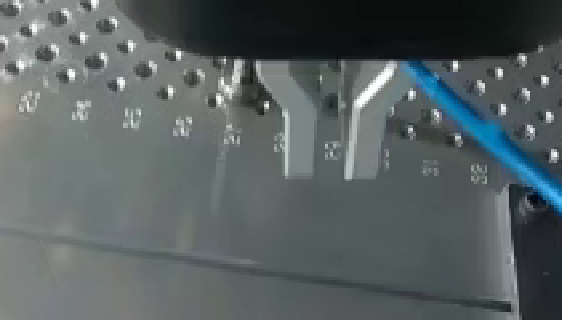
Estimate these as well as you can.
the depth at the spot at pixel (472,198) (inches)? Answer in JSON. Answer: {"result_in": 12.5}
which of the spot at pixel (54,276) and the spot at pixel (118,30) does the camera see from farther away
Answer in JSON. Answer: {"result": "spot at pixel (118,30)"}
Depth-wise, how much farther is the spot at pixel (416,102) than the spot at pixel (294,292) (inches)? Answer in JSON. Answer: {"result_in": 2.2}
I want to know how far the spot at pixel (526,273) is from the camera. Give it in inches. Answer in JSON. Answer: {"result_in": 11.7}
